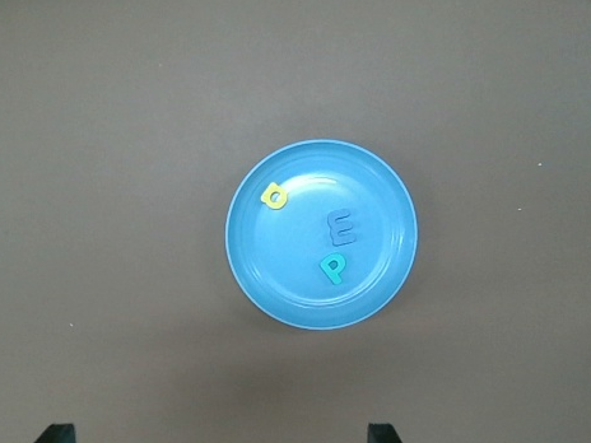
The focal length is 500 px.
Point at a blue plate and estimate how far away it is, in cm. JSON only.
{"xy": [320, 225], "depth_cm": 52.6}
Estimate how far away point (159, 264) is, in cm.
54.4
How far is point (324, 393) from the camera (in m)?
0.551
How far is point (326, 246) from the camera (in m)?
0.528
